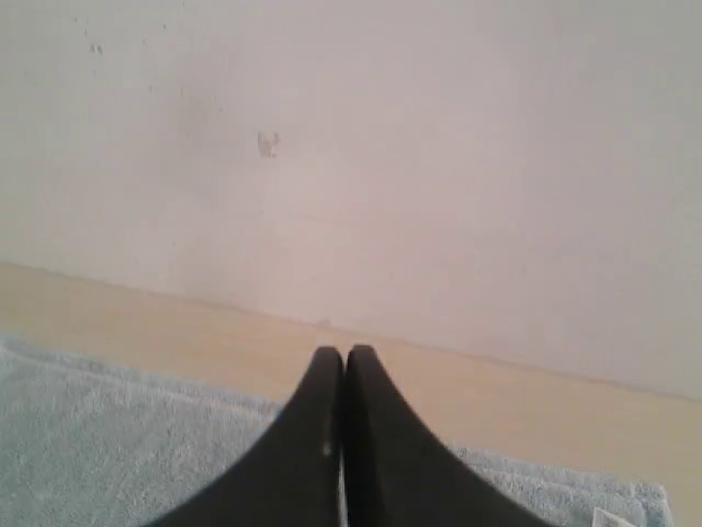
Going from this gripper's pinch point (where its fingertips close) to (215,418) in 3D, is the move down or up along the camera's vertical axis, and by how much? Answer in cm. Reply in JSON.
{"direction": "down", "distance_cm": 14.8}

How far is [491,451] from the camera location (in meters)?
0.521

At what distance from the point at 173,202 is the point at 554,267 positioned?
1.516ft

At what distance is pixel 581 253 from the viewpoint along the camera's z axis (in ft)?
1.823

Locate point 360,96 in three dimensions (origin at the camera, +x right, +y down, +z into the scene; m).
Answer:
(0.012, -0.148, 0.552)

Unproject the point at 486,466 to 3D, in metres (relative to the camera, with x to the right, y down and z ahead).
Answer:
(0.128, 0.208, 0.506)

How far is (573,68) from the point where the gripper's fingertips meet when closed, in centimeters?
45.2

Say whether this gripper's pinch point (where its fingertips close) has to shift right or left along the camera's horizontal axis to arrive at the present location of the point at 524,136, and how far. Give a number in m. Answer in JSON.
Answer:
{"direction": "right", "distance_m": 0.170}

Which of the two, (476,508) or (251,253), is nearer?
(476,508)

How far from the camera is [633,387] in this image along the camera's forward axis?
0.607m

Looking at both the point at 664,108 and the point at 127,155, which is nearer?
the point at 664,108

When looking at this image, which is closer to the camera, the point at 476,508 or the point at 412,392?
the point at 476,508

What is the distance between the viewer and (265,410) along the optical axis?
0.566 m

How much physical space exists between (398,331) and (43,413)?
39.4 centimetres

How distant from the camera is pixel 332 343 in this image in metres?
0.675

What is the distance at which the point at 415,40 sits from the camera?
0.511 m

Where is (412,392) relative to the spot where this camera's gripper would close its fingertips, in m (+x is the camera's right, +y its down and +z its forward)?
(0.071, 0.134, 0.476)

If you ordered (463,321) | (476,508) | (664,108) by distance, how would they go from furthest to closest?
(463,321), (664,108), (476,508)

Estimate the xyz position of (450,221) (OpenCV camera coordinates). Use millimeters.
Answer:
(110, -22, 583)

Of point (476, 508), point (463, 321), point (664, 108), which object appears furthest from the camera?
point (463, 321)

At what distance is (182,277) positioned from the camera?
0.744 m

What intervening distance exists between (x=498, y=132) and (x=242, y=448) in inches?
15.37

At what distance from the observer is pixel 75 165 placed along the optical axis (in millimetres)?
719

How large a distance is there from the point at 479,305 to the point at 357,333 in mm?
163

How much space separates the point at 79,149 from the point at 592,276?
2.085 feet

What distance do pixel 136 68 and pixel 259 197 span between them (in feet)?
0.654

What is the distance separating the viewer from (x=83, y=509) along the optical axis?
45.4cm
